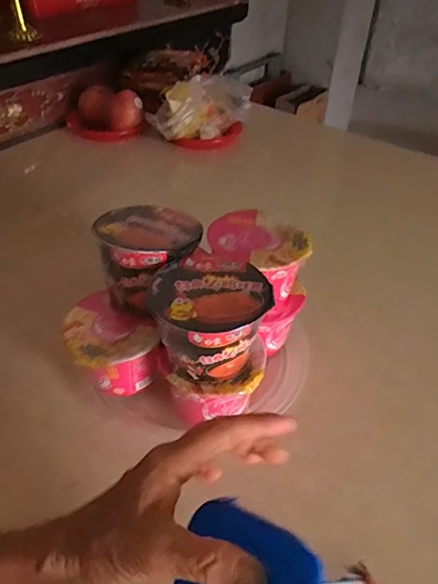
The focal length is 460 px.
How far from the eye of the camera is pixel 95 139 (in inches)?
36.30

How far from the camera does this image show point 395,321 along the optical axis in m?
0.59

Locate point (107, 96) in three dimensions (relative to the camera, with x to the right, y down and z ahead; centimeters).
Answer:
(-21.9, -38.4, 90.8)

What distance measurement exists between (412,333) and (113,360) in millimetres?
372

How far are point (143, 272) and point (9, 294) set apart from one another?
680 mm

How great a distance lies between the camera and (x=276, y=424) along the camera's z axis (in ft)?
0.93

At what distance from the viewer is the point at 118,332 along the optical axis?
438 mm

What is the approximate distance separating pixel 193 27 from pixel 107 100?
0.40 m

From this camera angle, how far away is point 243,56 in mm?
2565

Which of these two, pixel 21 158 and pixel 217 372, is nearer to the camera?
pixel 217 372

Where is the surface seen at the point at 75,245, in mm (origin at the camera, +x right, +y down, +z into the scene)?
(-324, -105, 1045)

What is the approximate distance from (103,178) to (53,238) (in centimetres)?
17.3

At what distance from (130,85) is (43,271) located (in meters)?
0.43

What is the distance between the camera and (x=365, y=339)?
559mm

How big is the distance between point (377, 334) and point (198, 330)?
304mm

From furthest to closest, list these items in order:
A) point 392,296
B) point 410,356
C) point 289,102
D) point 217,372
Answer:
1. point 289,102
2. point 392,296
3. point 410,356
4. point 217,372

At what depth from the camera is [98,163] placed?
3.156 ft

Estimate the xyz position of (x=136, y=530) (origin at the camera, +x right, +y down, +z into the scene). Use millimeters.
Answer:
(-42, 123, 238)

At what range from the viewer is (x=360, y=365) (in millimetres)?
527

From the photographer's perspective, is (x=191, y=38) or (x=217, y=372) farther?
(x=191, y=38)

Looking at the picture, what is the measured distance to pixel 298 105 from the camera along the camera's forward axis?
7.969ft

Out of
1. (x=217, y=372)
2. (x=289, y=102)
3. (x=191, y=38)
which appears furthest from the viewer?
(x=289, y=102)

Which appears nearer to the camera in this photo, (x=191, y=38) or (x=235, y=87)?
(x=235, y=87)
